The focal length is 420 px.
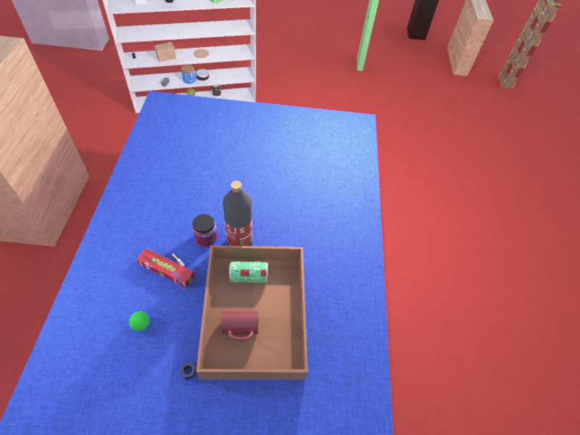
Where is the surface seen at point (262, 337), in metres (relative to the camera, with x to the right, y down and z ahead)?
(-0.084, 0.361, 1.269)

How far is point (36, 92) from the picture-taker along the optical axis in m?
1.877

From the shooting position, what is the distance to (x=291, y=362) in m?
1.230

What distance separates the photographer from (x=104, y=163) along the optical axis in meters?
2.511

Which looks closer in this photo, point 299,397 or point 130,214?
point 299,397

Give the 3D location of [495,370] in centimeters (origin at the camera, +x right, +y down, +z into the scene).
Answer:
(93.8, 69.7, 192.6)

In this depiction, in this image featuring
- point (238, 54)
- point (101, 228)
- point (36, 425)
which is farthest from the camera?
point (238, 54)

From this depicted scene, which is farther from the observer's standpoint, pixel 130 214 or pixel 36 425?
pixel 130 214

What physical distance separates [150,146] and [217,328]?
835mm

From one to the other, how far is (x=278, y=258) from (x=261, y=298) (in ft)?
0.499

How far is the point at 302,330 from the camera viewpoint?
1244mm

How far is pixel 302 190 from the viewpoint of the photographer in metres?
1.624

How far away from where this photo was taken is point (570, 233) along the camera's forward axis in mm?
2421

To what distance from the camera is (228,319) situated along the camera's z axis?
122.7cm

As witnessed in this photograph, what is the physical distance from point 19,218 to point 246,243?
49.51 inches

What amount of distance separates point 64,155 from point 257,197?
3.948 feet

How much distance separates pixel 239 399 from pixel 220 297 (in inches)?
12.35

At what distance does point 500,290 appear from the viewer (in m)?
2.173

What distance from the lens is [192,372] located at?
118.0 centimetres

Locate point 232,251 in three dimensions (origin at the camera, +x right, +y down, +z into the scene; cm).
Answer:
(-18.9, 11.0, 138.2)

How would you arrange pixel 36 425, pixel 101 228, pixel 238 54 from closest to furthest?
1. pixel 36 425
2. pixel 101 228
3. pixel 238 54

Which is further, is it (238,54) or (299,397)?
(238,54)

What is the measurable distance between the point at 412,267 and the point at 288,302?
1095 millimetres
